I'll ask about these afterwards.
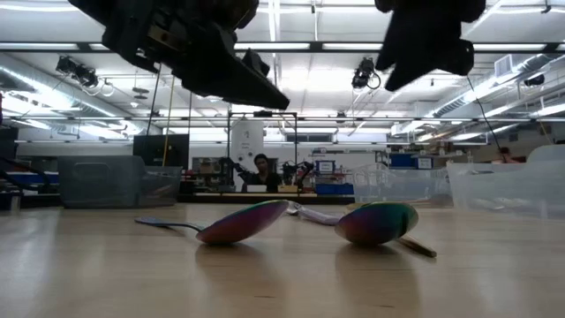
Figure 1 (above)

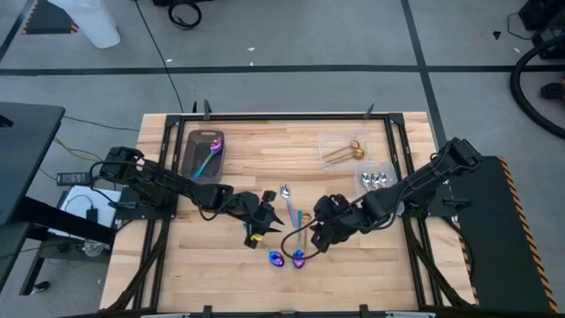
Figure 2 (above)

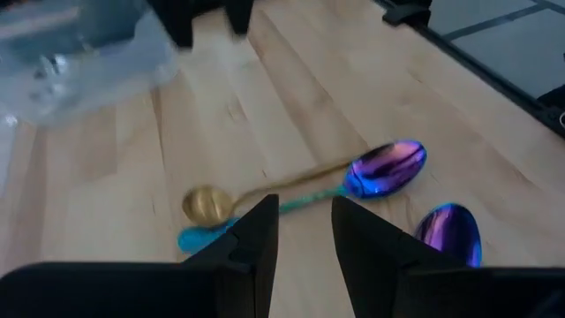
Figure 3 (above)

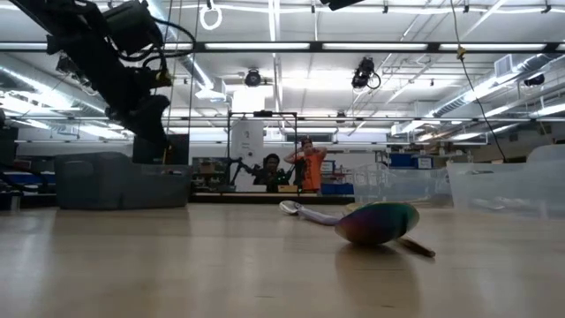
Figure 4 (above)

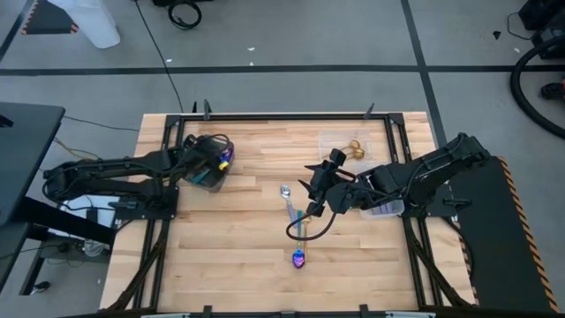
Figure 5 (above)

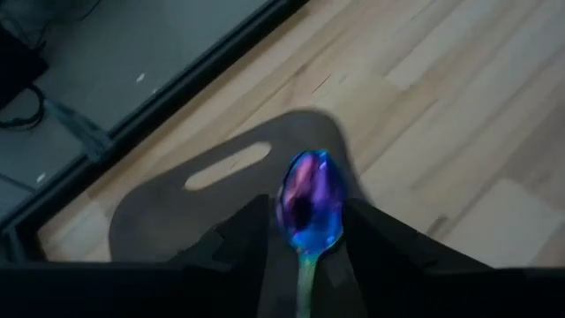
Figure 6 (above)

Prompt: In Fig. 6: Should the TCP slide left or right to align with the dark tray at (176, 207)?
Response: Left.

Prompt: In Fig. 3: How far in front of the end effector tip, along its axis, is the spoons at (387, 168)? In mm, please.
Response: About 104 mm.

